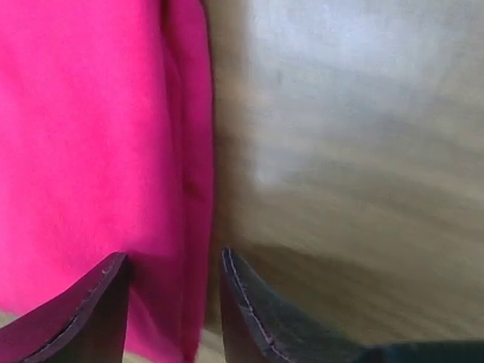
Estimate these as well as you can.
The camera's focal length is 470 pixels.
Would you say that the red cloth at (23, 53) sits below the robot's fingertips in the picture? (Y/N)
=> N.
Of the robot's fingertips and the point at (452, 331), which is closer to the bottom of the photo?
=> The point at (452, 331).
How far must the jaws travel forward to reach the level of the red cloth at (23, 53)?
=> 6.9 centimeters.
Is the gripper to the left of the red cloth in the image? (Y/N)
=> N.
